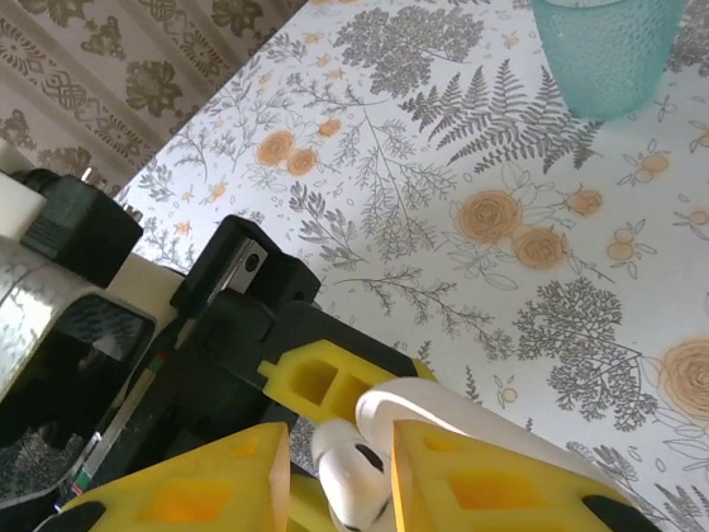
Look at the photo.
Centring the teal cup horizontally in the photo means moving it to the left.
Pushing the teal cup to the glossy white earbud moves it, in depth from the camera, closer
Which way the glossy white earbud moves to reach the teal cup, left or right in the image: right.
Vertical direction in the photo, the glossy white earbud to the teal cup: up.
